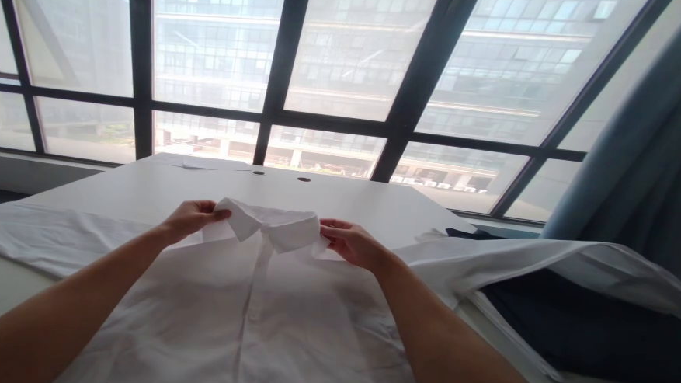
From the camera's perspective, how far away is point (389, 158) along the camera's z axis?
1694 mm

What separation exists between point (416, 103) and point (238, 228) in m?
1.555

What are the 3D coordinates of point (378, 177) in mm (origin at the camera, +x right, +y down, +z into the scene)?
(223, -126, 1738)

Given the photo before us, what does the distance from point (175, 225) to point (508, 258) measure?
56.0 centimetres

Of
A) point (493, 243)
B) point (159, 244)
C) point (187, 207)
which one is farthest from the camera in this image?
point (493, 243)

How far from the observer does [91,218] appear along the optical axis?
393 millimetres

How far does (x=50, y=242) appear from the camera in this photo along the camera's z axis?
31.2 centimetres

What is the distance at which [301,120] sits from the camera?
1.513m

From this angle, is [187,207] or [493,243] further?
[493,243]

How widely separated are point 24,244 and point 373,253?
579mm

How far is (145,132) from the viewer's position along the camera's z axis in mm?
1361

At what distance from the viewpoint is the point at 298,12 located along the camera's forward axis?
1.225 meters

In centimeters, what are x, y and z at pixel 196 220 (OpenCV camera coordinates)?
(-21.5, 6.2, 34.2)

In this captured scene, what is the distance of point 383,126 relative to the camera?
1.655 meters

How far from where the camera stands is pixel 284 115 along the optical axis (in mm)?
1459

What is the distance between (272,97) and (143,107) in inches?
33.86

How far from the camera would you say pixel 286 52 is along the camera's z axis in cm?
127.7

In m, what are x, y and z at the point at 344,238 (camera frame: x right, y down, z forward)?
(0.003, 0.100, 0.434)

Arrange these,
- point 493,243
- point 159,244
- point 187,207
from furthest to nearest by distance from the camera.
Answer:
point 493,243
point 187,207
point 159,244

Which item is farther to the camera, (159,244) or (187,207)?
(187,207)

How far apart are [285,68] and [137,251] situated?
145.1 cm

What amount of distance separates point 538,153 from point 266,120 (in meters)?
1.804
